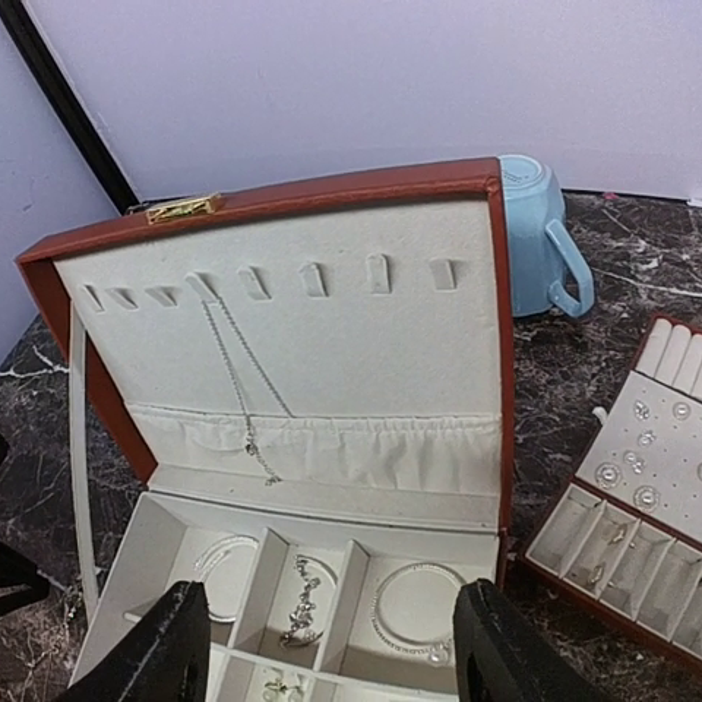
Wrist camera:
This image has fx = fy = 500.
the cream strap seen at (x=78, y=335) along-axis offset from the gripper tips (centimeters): 17.3
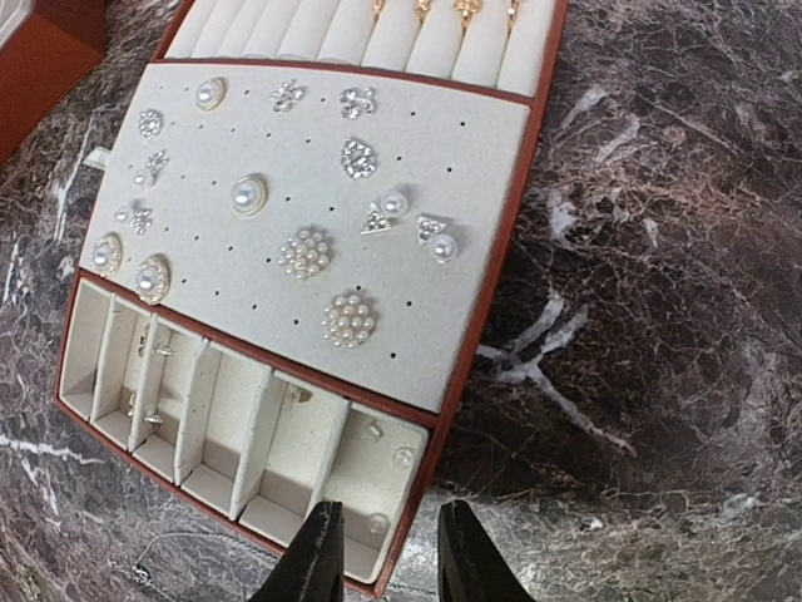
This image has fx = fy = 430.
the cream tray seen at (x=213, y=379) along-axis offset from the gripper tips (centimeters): 5.4
